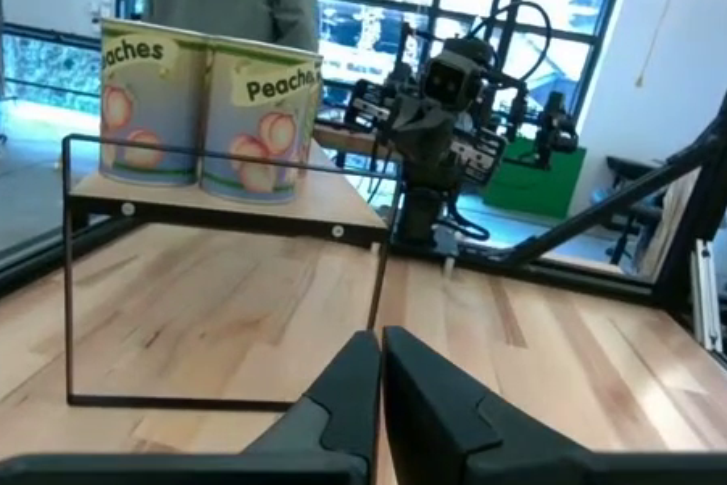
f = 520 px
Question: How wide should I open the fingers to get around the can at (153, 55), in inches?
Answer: 2.4in

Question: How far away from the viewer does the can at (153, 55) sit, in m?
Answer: 0.315m

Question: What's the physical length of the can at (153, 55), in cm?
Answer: 9.5cm

